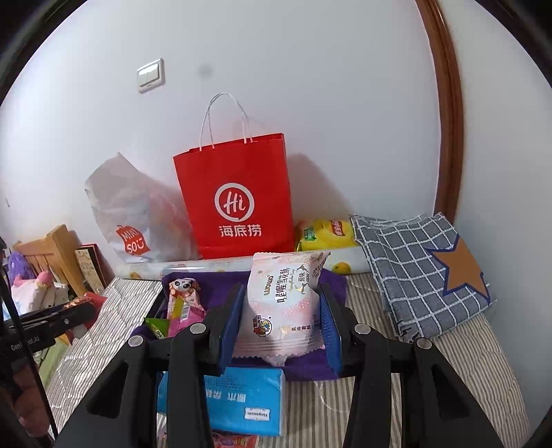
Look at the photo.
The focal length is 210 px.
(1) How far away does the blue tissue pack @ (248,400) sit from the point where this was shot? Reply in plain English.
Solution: Somewhere near 175 mm.
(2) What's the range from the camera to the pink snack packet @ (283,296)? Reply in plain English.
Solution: I'd say 104 mm.
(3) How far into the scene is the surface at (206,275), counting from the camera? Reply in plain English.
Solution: Roughly 416 mm.
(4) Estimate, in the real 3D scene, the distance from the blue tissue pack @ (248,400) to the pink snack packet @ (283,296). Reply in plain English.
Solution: About 166 mm.
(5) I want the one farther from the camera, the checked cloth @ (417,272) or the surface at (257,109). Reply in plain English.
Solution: The surface at (257,109), it's more distant.
